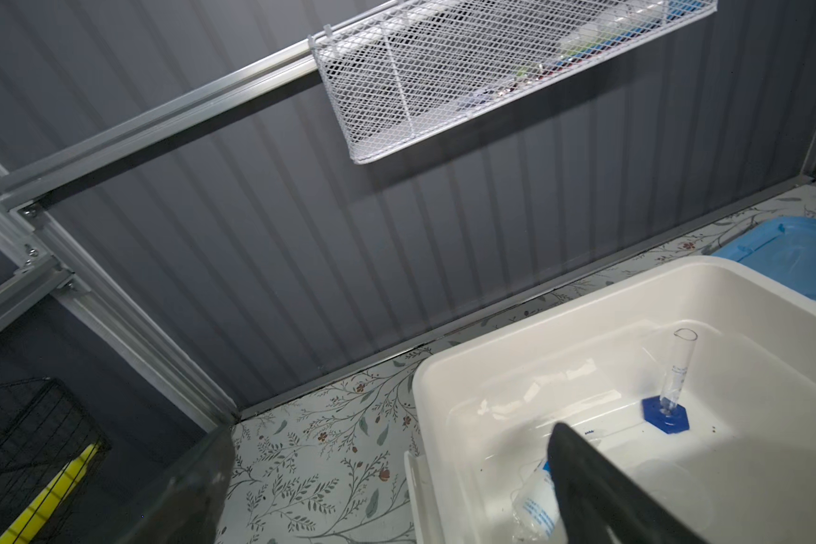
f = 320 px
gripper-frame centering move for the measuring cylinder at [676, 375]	right by 0.30 meters, then down by 0.15 meters
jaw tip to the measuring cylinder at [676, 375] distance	0.38 meters
